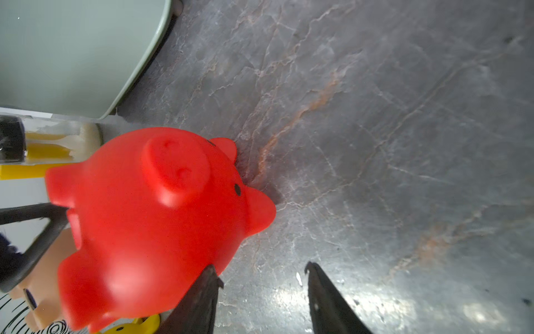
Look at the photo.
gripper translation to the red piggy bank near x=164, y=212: left by 4 cm, then up by 3 cm, then forward by 0 cm
